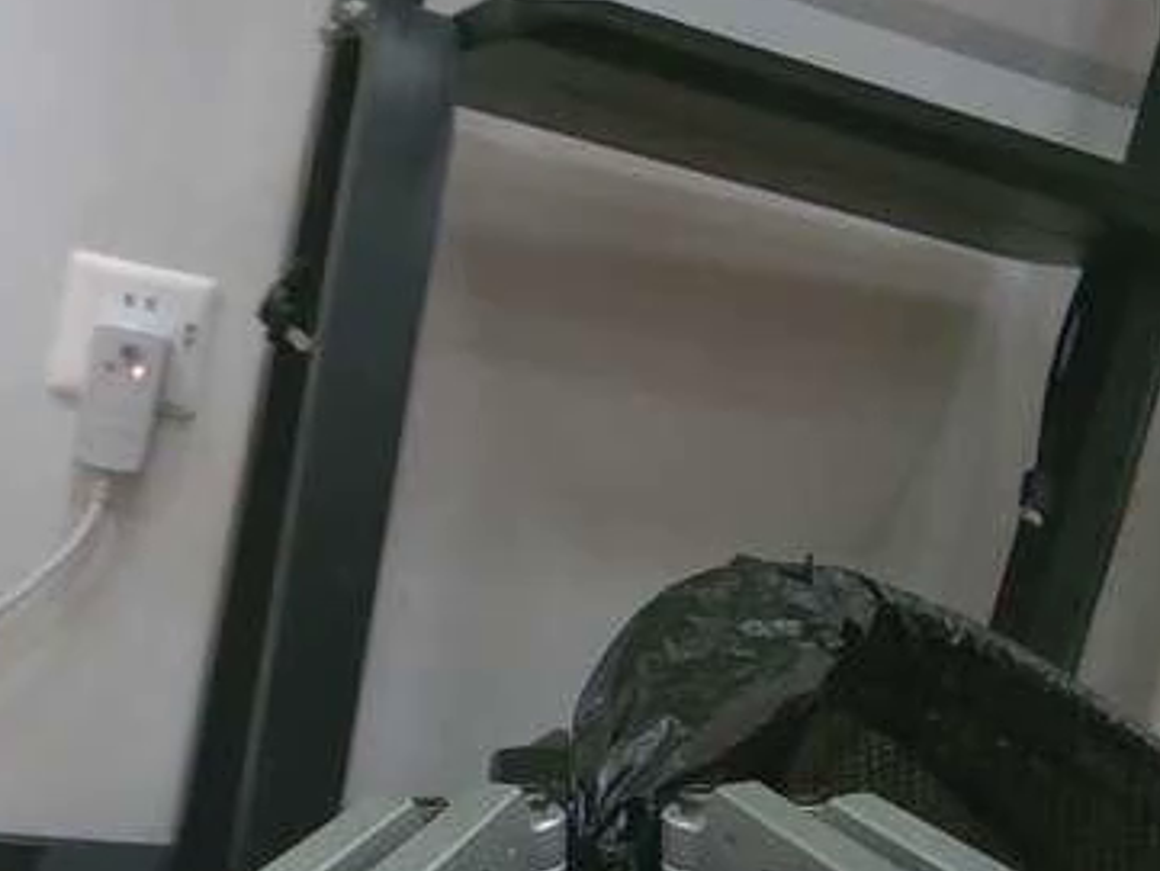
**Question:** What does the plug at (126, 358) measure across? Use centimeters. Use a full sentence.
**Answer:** Width-wise, the plug at (126, 358) comes in at 4.5 centimeters.

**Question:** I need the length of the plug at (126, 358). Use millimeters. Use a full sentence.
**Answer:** Tip to tip, the plug at (126, 358) measures about 85 millimeters.

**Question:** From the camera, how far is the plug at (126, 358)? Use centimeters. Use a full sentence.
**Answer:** Looking through the camera, the plug at (126, 358) is about 73.5 centimeters away.

